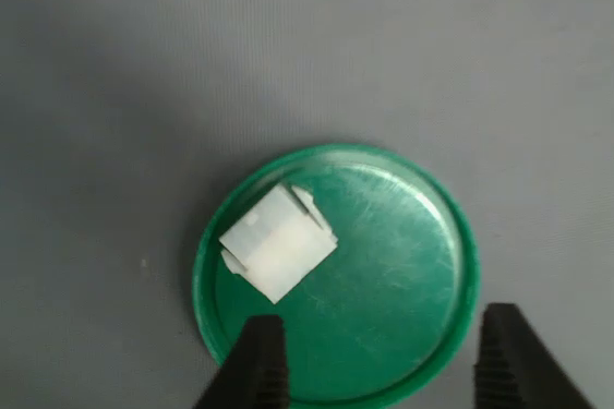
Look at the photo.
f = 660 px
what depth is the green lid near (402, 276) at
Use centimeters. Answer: Roughly 20.4 cm.
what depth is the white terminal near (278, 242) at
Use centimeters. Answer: Roughly 18.7 cm.
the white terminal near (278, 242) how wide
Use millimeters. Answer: 28 mm
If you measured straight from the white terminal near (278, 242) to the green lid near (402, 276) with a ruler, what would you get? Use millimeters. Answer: About 42 mm, straight-line.
